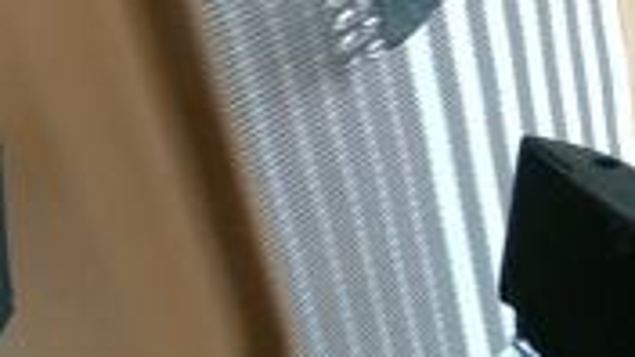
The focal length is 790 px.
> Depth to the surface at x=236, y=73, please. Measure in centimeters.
Approx. 16.8 cm.
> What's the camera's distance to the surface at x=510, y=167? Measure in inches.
Approx. 10.6 in.
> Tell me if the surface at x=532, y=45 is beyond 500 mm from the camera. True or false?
False.
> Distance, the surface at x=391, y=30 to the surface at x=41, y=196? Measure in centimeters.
Approx. 11.0 cm.
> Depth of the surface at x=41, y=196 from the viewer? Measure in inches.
Approx. 5.1 in.
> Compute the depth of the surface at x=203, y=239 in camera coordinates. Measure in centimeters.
Approx. 15.6 cm.
